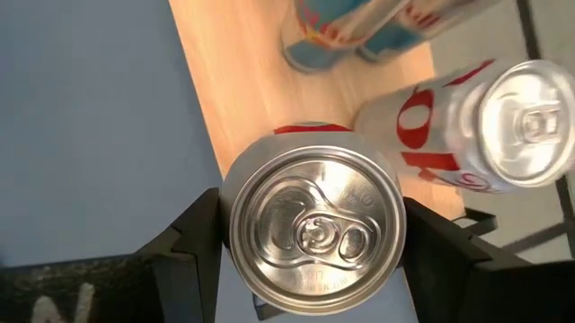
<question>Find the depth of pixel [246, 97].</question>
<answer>21.6 cm.</answer>
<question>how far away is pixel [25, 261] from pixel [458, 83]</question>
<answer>42.6 cm.</answer>
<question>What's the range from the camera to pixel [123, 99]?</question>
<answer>33.2 cm.</answer>
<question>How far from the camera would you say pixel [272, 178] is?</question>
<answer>8.6 cm.</answer>
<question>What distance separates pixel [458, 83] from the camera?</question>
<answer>13.6 cm.</answer>
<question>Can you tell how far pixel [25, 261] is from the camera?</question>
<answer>30.8 cm.</answer>
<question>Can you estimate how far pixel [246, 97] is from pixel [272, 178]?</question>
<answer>14.3 cm.</answer>
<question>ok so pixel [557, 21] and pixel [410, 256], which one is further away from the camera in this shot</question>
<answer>Pixel [557, 21].</answer>
